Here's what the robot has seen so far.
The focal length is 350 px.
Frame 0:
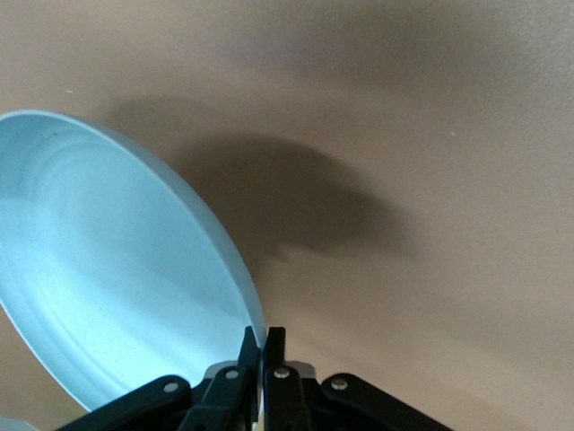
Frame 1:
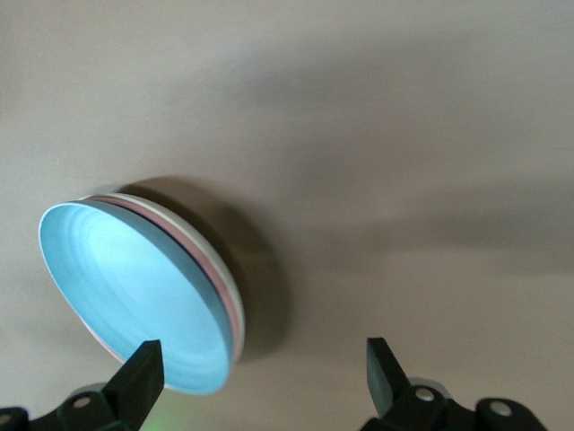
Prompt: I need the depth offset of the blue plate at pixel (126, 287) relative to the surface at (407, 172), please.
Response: 13cm

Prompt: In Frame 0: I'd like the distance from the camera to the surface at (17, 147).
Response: 17cm

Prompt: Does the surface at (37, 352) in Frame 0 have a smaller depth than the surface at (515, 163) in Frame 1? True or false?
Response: False

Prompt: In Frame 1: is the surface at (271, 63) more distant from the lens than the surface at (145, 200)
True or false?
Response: False

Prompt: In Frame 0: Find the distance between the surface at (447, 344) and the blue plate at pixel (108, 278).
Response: 21cm

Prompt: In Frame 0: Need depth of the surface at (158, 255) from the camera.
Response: 18cm

